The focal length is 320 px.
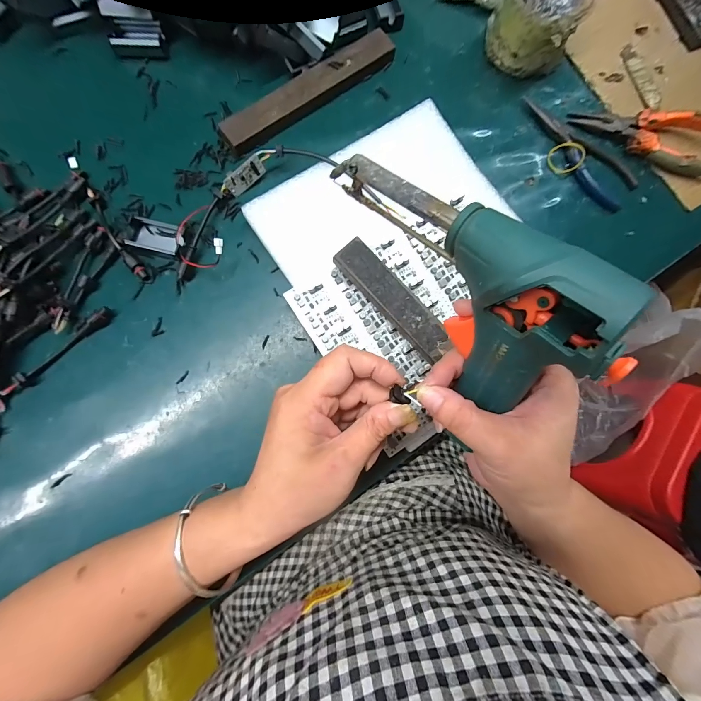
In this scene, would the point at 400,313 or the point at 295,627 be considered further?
the point at 400,313

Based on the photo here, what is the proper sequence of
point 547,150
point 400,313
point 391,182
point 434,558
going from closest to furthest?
point 391,182
point 434,558
point 400,313
point 547,150

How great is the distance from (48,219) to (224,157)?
17.4 centimetres

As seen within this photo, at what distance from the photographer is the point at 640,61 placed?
1.207ft

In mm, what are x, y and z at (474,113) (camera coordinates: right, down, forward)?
(137, -263, 356)

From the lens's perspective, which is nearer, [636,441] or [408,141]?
[408,141]

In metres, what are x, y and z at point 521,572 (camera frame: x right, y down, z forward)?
(0.108, 0.141, 0.203)

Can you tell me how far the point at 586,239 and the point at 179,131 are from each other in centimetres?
44.1

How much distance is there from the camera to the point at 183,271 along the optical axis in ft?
0.991

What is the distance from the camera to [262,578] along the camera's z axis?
12.04 inches

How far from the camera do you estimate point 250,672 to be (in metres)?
0.178

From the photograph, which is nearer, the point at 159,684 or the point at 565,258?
the point at 565,258

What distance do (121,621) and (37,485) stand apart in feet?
0.550

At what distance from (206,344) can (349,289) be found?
14.6 centimetres

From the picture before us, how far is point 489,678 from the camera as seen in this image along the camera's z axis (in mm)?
147

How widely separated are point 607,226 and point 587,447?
1.850 feet

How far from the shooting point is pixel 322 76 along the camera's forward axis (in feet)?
1.106

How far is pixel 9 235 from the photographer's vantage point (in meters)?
0.284

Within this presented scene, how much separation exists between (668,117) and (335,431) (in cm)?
47.9

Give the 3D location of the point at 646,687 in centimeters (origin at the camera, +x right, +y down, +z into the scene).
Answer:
(13.7, 15.6, 14.8)

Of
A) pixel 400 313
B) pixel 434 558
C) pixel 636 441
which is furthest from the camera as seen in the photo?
pixel 636 441

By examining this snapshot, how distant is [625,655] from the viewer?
0.162 m

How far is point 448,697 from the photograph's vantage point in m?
0.142
